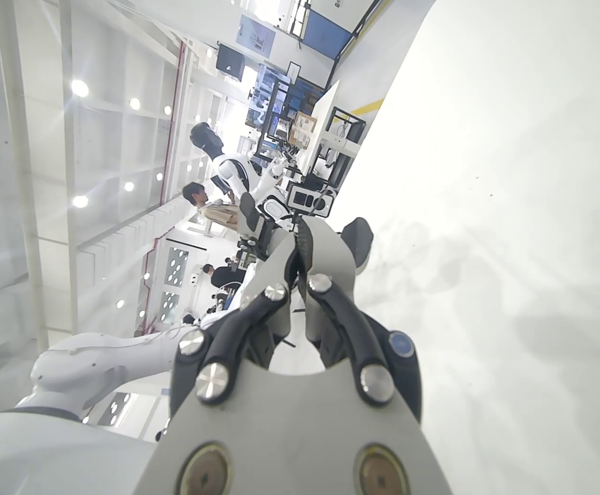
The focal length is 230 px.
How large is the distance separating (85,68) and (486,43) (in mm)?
5624

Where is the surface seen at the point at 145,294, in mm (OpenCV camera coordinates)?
(-3895, 1167, 5477)

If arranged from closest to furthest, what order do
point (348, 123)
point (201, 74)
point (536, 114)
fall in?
point (536, 114), point (348, 123), point (201, 74)

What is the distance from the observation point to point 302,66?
4.308 meters

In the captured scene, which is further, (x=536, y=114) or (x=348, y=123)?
(x=348, y=123)

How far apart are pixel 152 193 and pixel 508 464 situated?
6715mm

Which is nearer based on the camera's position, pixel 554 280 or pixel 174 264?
pixel 554 280

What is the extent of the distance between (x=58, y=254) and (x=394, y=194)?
5837 millimetres

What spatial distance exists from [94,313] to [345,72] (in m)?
7.030

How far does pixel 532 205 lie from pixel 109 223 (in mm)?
6264

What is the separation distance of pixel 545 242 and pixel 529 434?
4.88 inches

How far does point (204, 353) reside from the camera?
69 mm

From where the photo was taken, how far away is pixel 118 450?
1.078 feet

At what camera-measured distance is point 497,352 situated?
159mm

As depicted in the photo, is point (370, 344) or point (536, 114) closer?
point (370, 344)

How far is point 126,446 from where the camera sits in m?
0.340

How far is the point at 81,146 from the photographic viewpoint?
3734 mm

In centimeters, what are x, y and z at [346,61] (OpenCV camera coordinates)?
(86.9, -339.9, 367.6)

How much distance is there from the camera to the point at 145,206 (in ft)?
17.134

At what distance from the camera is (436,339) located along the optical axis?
205 mm

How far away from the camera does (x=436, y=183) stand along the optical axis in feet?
0.836

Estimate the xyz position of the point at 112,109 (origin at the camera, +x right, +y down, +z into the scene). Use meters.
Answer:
(-3.526, -2.622, 3.885)

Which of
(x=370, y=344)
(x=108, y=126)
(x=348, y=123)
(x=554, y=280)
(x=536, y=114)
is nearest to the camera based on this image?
(x=370, y=344)
